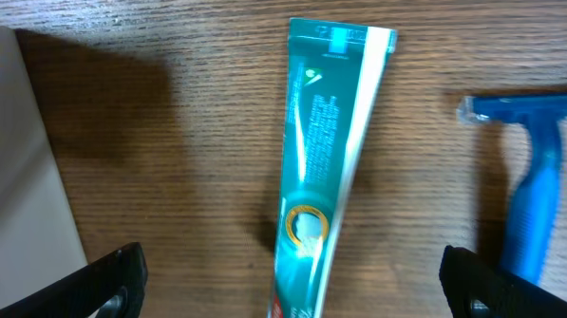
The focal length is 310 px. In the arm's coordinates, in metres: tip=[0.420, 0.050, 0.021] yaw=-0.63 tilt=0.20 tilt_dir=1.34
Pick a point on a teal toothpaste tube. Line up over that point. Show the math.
Teal toothpaste tube: pixel (340, 51)
Where the gripper would land: (303, 240)
Gap right in the picture: about 0.010 m
Gap up in the picture: about 0.062 m
Picture right, in the arm's axes = (cos(yaw), sin(yaw)) = (cos(-0.63), sin(-0.63)) = (0.808, -0.589)
Picture up, in the arm's axes = (-sin(yaw), cos(yaw)) = (0.589, 0.808)
Move = gap right * picture right + gap up * picture up = 0.010 * (0.808, -0.589) + 0.062 * (0.589, 0.808) = (0.045, 0.044) m
Target = tip + move = (0.420, 0.050) + (0.045, 0.044) = (0.465, 0.094) m
Distance to move = sqrt(0.045^2 + 0.044^2) = 0.063 m
Lined up to begin with (within 0.02 m)? 0.063 >= 0.02, so no
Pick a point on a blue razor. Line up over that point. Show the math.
Blue razor: pixel (535, 110)
Where the gripper would land: (303, 240)
Gap right in the picture: about 0.071 m
Gap up in the picture: about 0.045 m
Picture right, in the arm's axes = (cos(yaw), sin(yaw)) = (cos(-0.63), sin(-0.63)) = (0.808, -0.589)
Picture up, in the arm's axes = (-sin(yaw), cos(yaw)) = (0.589, 0.808)
Move = gap right * picture right + gap up * picture up = 0.071 * (0.808, -0.589) + 0.045 * (0.589, 0.808) = (0.084, -0.005) m
Target = tip + move = (0.420, 0.050) + (0.084, -0.005) = (0.504, 0.045) m
Distance to move = sqrt(0.084^2 + (-0.005)^2) = 0.084 m
Lined up to begin with (within 0.02 m)? 0.084 >= 0.02, so no
